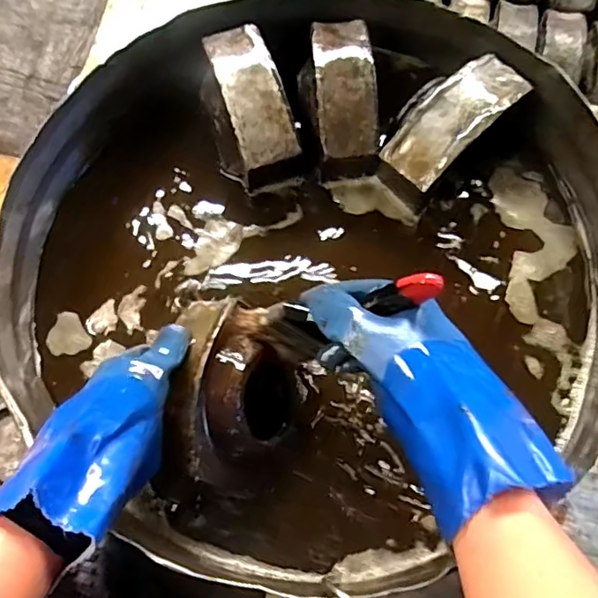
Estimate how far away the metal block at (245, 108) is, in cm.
56.8
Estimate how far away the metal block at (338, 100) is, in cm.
58.9
